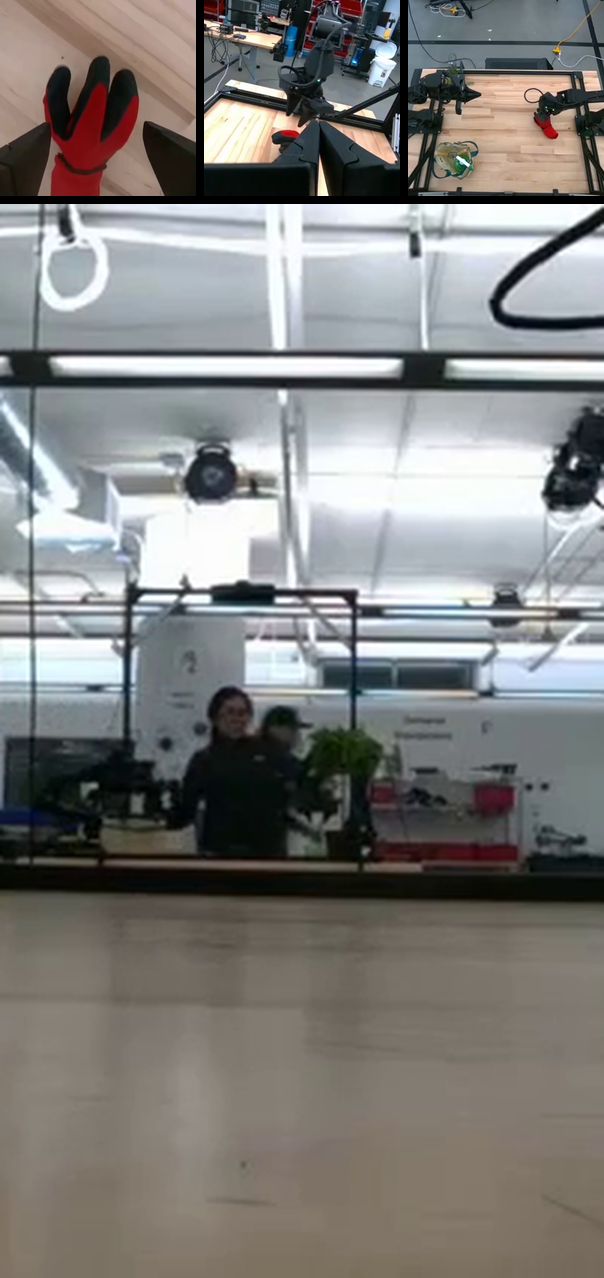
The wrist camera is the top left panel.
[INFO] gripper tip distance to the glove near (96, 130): 5 cm.
